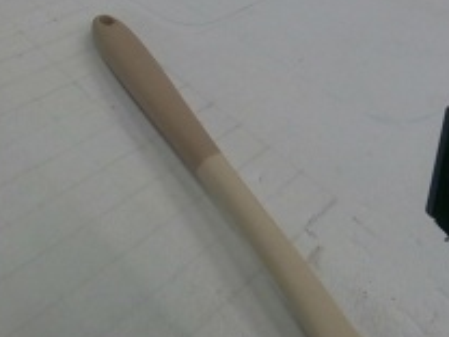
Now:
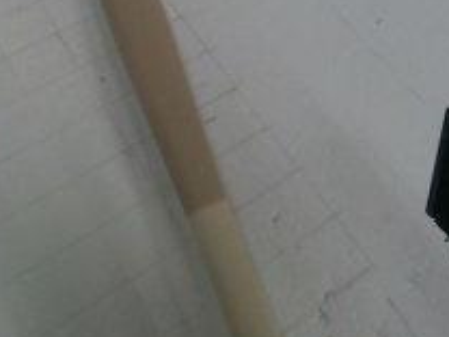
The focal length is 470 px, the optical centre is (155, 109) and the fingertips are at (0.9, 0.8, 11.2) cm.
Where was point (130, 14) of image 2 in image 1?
[129, 59]
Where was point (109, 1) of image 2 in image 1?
[111, 55]
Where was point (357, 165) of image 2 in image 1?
[309, 141]
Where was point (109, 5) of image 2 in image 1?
[111, 57]
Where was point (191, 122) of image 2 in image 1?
[189, 114]
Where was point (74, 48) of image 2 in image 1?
[88, 90]
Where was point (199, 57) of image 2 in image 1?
[182, 88]
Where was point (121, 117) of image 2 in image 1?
[132, 128]
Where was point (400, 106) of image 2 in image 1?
[331, 107]
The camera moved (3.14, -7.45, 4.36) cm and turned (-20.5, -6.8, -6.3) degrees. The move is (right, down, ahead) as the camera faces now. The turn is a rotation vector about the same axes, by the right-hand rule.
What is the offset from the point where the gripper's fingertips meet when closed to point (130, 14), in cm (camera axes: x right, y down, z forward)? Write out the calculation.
Match in image 1: (129, 59)
Lens distortion: small
Without the rotation = (129, 59) rotated by (20.5, 6.8, 6.3) degrees = (202, -126)
Disparity in y = -126 - 14 = -140 px
Pixels from centre = -126 - 109 = -235 px
Depth = (focal length * move down - pixels from centre * move ahead) / disparity = (470 * (-7.45) - (-235) * 4.36) / (-140) = (-3501.5 - (-1024.6)) / (-140) = -2476.9 / (-140) = 17.7 cm
Right of the camera = (x - centre x) * depth / focal length = (130 - 155) * 17.7 / 470 = -0.9 cm
Down from the camera = (y - centre y) * depth / focal length = (14 - 109) * 17.7 / 470 = -3.6 cm
From the fingertips = (right, down, depth) - fingertips = (-0.9, -3.6, 17.7) - (0.9, 0.8, 11.2) = (-1.8, -4.4, 6.5) cm
Between the fingers? no
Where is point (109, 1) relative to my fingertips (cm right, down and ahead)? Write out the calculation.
Match in image 1: (111, 55)
Lens distortion: small
Without the rotation = (111, 55) rotated by (20.5, 6.8, 6.3) degrees = (183, -132)
Disparity in y = -132 - 1 = -133 px
Pixels from centre = -132 - 109 = -241 px
Depth = (focal length * move down - pixels from centre * move ahead) / disparity = (470 * (-7.45) - (-241) * 4.36) / (-133) = (-3501.5 - (-1050.76)) / (-133) = -2450.74 / (-133) = 18.4 cm
Right of the camera = (x - centre x) * depth / focal length = (109 - 155) * 18.4 / 470 = -1.8 cm
Down from the camera = (y - centre y) * depth / focal length = (1 - 109) * 18.4 / 470 = -4.2 cm
From the fingertips = (right, down, depth) - fingertips = (-1.8, -4.2, 18.4) - (0.9, 0.8, 11.2) = (-2.7, -5.0, 7.2) cm
Between the fingers? no
